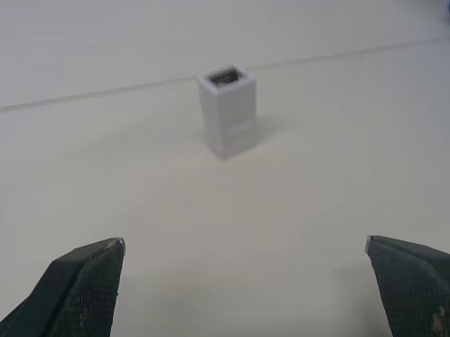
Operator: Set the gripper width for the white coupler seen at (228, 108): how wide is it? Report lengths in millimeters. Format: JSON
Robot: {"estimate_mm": 26}
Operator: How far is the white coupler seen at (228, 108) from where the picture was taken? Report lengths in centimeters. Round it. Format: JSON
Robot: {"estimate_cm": 15}
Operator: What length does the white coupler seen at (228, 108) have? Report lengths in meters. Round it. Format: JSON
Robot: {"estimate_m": 0.04}
